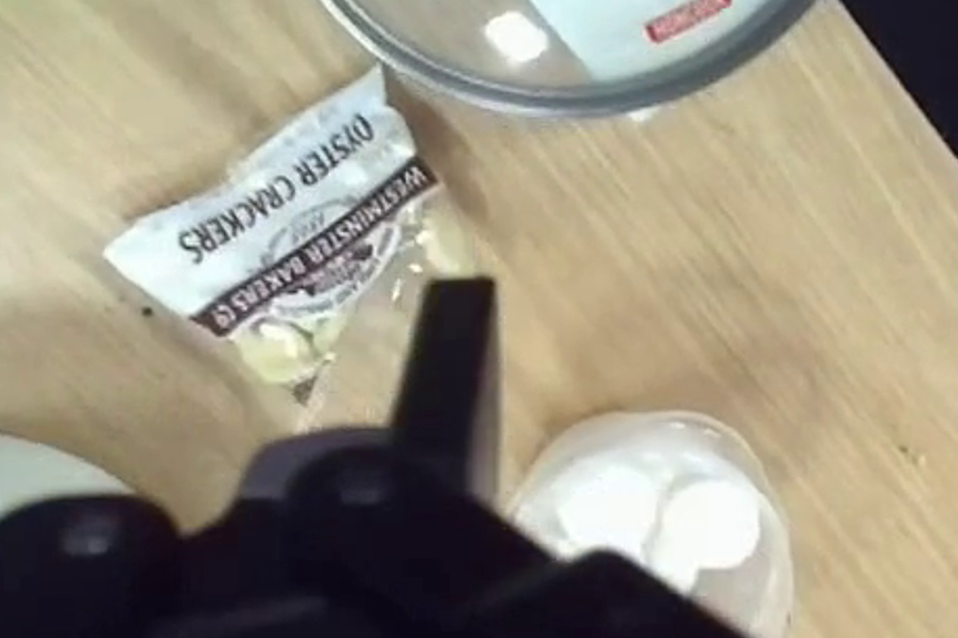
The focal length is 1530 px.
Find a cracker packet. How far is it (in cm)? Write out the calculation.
Pixel: (300, 249)
Opposite edges: (201, 333), (438, 180)
Span in pixels = √((438 − 201)² + (333 − 180)²) = 282 px
Real span ≈ 8.6 cm
Distance from the camera = focal length × real span / span in pixels = 1530 × 8.6 / 282 = 46.7 cm
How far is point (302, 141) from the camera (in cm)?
47.4
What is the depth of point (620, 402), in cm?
52.3
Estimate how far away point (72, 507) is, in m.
0.107
